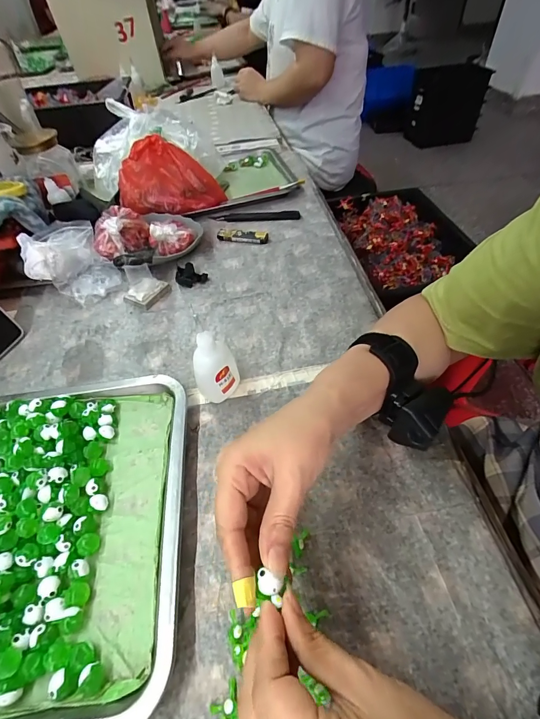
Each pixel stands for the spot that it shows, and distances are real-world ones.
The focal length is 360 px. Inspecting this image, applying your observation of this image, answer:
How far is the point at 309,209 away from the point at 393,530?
49.9 centimetres

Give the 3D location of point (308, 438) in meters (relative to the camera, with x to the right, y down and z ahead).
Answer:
(0.024, 0.049, 0.221)

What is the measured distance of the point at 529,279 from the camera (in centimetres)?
25.0

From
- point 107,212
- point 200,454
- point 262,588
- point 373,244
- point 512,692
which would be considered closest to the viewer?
point 262,588

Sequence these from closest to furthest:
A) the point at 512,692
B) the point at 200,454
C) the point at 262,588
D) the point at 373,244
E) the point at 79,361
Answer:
1. the point at 262,588
2. the point at 512,692
3. the point at 200,454
4. the point at 79,361
5. the point at 373,244

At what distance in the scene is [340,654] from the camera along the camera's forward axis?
0.171 m

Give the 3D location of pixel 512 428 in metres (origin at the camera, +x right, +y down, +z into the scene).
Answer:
(0.288, 0.082, 0.422)

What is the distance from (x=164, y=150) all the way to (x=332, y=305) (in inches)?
13.83

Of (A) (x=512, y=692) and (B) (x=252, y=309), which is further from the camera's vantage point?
(B) (x=252, y=309)

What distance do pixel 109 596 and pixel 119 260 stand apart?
1.167ft

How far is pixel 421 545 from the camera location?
10.42 inches

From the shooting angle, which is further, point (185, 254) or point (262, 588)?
point (185, 254)

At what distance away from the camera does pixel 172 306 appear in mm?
465

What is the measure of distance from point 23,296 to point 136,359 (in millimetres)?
234

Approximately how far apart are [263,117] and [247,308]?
72.1 centimetres

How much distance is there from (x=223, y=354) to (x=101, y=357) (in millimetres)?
172

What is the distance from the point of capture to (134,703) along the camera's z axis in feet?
0.684

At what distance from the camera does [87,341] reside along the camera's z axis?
0.436m

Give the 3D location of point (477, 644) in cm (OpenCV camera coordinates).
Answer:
(13.2, 18.1, 22.5)

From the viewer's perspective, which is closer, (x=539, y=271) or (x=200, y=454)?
(x=539, y=271)

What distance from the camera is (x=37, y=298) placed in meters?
0.495

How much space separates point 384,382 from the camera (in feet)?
0.945

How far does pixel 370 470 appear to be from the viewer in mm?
305
